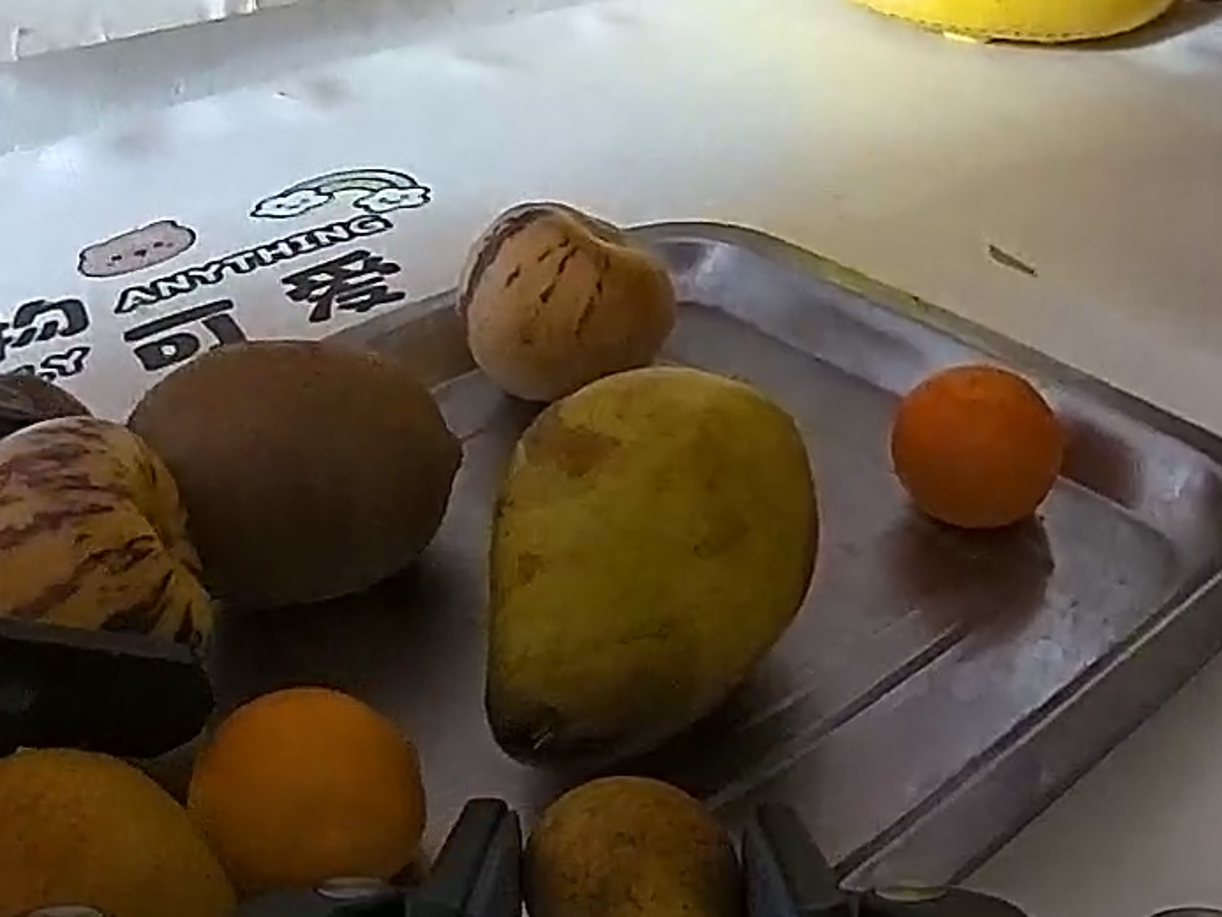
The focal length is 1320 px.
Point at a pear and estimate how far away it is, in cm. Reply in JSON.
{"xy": [660, 519], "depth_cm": 18.8}
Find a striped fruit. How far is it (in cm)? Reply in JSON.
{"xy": [62, 526], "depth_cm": 17.7}
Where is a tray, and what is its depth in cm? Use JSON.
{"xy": [953, 678], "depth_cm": 21.7}
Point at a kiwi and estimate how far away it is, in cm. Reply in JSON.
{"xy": [316, 462], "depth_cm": 22.3}
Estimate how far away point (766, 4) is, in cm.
53.9
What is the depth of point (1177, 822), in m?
0.19
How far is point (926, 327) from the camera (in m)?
0.29
